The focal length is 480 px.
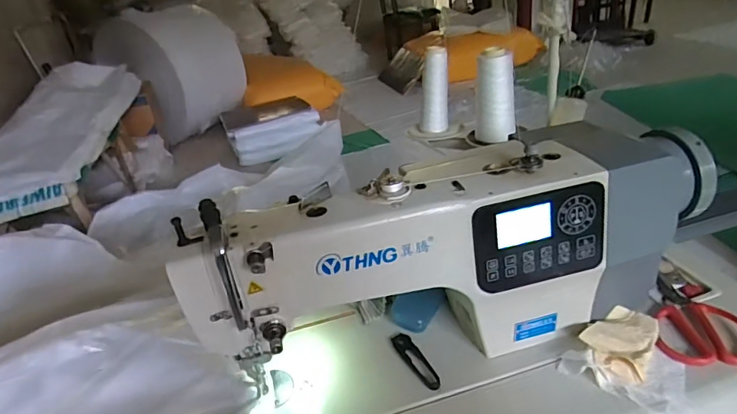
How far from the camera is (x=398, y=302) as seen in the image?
0.656 meters

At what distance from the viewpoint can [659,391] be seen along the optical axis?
0.519 metres

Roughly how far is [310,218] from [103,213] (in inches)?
80.97

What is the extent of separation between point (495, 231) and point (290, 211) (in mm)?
215

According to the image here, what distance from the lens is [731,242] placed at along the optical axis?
2.191 m

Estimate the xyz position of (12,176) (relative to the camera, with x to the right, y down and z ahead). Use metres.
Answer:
(-1.381, -0.118, 1.868)

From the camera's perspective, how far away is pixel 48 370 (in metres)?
0.563

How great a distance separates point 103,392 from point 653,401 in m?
0.623

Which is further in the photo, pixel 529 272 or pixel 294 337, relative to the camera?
pixel 294 337

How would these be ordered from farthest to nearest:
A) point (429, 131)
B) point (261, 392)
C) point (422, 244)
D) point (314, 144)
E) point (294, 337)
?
point (314, 144) > point (429, 131) > point (294, 337) > point (261, 392) > point (422, 244)

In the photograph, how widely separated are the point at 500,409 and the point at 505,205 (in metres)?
0.222

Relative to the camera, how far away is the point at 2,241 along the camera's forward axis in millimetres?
1362

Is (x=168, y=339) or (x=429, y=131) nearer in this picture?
(x=168, y=339)

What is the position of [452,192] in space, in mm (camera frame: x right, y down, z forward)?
(87, -16, 502)

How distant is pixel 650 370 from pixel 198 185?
2.047m

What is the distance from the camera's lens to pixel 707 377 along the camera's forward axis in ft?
1.746

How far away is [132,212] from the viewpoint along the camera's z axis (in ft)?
6.931

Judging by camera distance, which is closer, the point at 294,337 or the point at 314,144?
the point at 294,337

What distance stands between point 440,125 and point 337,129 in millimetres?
1306

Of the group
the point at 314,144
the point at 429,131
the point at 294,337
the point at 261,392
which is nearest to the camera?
the point at 261,392

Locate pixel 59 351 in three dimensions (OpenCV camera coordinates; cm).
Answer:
(-37.3, 17.5, 58.0)

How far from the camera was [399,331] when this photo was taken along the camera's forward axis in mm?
644

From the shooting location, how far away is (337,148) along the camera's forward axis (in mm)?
2155
